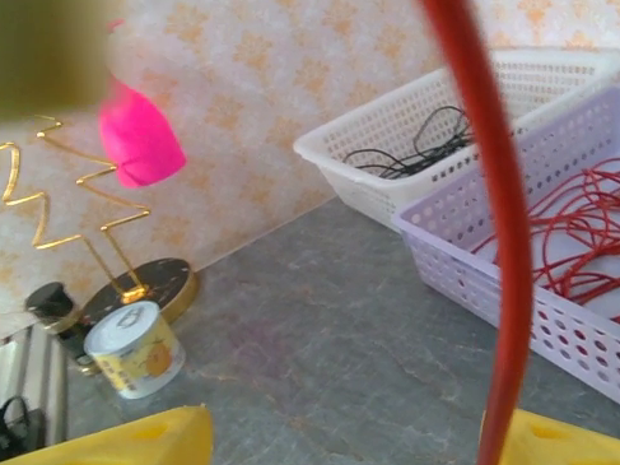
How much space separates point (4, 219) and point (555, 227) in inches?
25.62

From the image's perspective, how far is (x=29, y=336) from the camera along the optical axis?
2.247 feet

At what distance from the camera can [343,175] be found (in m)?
0.53

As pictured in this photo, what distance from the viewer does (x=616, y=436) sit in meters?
0.30

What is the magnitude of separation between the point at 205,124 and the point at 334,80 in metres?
0.20

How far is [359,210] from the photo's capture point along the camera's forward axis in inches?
25.64

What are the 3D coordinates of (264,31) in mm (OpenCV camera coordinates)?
(-63, -279, 699)

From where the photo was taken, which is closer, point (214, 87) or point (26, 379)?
point (26, 379)

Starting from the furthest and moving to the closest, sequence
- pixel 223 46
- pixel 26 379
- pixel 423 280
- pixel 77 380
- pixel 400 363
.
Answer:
1. pixel 223 46
2. pixel 26 379
3. pixel 77 380
4. pixel 423 280
5. pixel 400 363

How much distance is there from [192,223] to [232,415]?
37.8cm

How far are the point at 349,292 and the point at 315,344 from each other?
76 mm

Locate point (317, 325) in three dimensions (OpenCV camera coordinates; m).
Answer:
(0.008, 0.093, 0.496)

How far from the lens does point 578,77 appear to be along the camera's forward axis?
60.0 centimetres

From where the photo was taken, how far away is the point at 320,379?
432 mm

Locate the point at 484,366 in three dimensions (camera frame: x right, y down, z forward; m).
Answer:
(0.137, 0.105, 0.380)

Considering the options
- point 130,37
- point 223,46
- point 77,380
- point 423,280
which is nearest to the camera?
point 423,280

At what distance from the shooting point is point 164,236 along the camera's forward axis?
74.3 centimetres

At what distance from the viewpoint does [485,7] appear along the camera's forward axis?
0.75 metres

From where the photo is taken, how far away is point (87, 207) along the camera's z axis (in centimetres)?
68.2

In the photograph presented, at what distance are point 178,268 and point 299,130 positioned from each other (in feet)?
0.91

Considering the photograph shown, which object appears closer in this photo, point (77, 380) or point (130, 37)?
point (77, 380)

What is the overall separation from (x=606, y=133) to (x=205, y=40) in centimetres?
51.5

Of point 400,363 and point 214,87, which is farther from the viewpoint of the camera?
point 214,87
